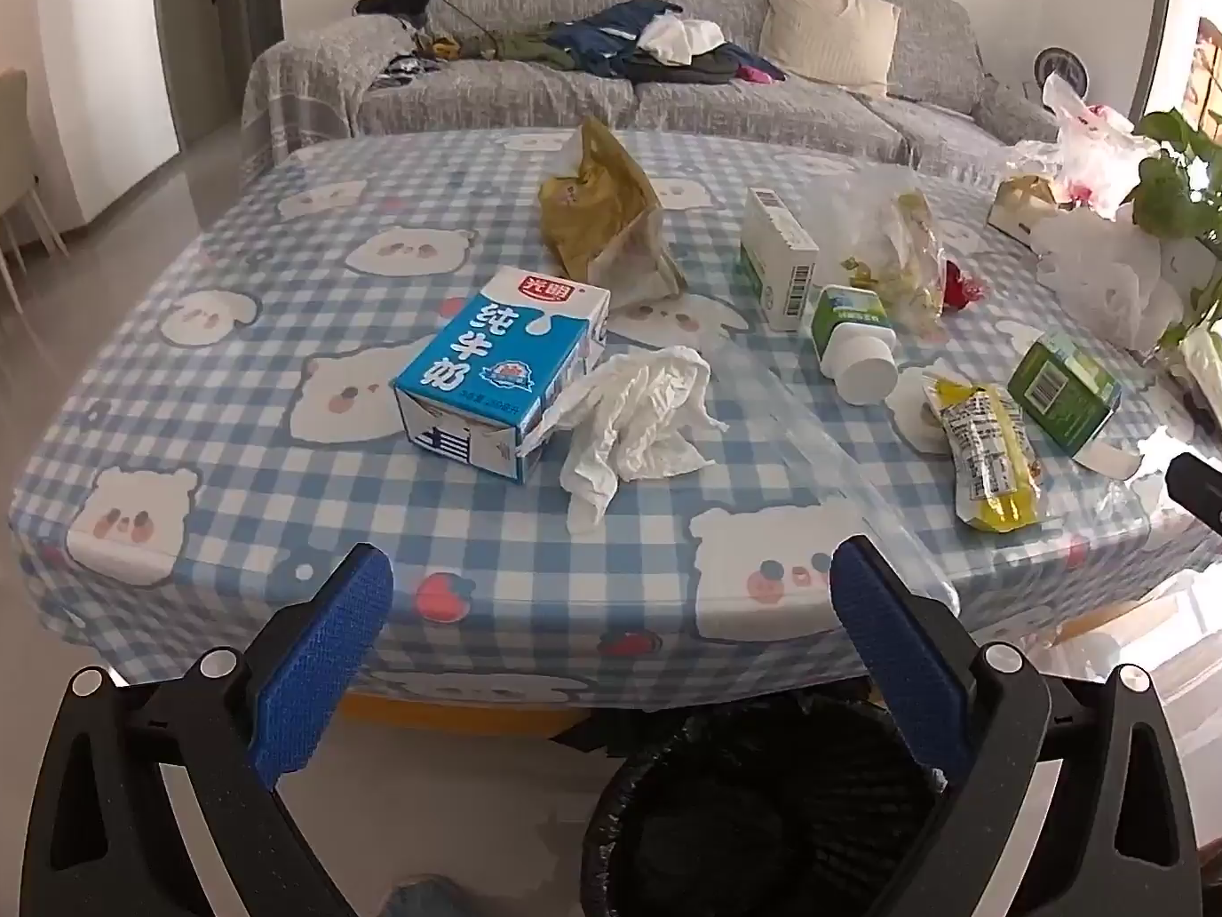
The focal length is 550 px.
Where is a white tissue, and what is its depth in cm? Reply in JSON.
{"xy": [630, 408], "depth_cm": 23.6}
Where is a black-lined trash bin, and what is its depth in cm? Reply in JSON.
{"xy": [803, 769], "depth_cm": 40.4}
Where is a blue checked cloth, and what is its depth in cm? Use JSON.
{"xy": [171, 513], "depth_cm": 21.2}
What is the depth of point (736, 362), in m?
0.318
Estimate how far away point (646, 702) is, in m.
0.285
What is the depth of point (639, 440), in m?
0.242
